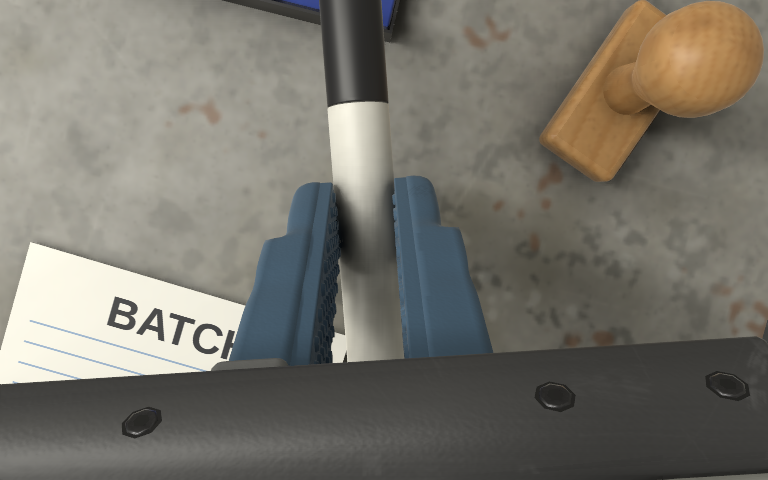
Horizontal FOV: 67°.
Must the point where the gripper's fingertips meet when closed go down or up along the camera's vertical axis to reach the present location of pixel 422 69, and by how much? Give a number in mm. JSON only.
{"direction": "up", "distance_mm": 58}

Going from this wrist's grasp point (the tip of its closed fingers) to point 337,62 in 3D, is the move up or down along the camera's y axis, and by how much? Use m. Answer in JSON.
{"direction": "up", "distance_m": 0.039}

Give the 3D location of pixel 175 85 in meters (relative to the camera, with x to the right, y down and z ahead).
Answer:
(-0.079, -0.059, 0.221)

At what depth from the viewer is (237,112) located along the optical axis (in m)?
0.22

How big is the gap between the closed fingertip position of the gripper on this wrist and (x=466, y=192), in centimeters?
7.6

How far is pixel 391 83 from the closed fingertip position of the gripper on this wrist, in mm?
80

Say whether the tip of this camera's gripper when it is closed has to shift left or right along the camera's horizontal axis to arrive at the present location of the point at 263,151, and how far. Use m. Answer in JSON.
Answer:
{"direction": "left", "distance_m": 0.041}

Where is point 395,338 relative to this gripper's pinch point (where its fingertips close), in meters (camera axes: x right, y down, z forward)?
(0.008, 0.035, -0.004)

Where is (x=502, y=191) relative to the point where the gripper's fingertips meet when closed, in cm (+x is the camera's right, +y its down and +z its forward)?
(5.2, -1.1, 6.5)

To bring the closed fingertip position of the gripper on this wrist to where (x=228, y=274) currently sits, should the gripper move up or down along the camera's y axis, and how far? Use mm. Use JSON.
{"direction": "down", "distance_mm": 22}

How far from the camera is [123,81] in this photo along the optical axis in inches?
8.67

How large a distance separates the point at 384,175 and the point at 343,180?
11 millimetres

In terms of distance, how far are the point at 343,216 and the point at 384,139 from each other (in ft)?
0.08

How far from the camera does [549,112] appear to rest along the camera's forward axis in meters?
0.23

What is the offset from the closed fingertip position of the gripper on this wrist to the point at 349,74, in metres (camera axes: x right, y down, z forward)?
(-0.004, -0.035, -0.011)

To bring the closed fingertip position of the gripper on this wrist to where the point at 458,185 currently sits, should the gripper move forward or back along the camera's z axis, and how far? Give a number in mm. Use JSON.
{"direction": "forward", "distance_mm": 64}

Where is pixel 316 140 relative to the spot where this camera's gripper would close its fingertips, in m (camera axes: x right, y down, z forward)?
(-0.021, -0.030, 0.061)

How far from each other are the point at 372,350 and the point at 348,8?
3.57 inches

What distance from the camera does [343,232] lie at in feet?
0.52

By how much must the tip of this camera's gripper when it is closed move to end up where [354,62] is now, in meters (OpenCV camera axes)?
(-0.003, -0.038, -0.012)
